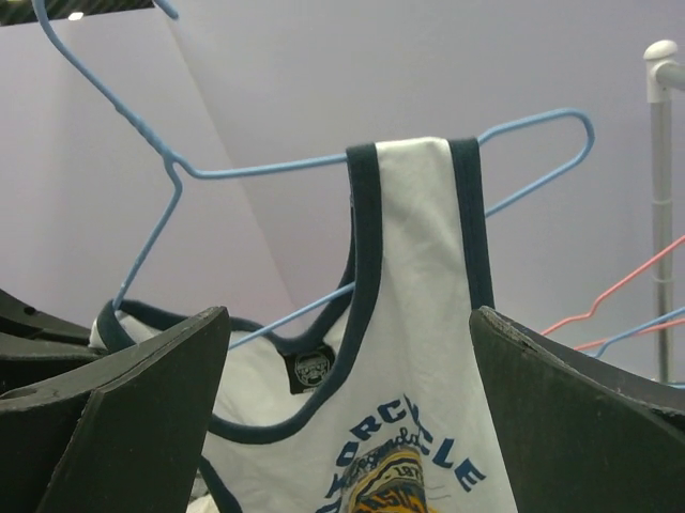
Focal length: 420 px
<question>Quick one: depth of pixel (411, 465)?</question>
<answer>Approximately 28.8 centimetres.</answer>
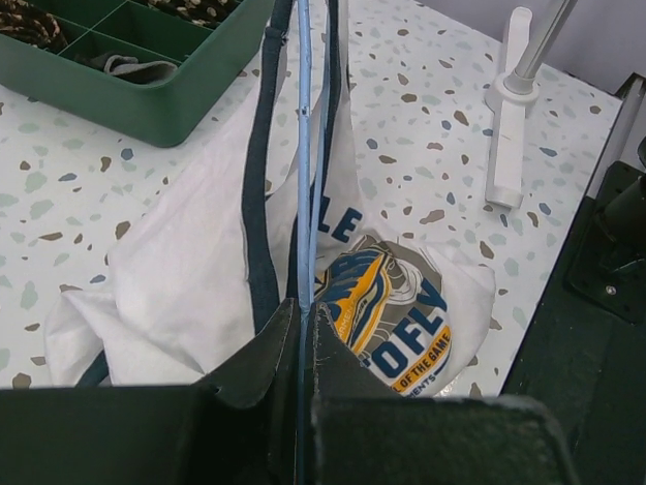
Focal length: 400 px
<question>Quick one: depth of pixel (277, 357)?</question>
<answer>Approximately 9.2 centimetres.</answer>
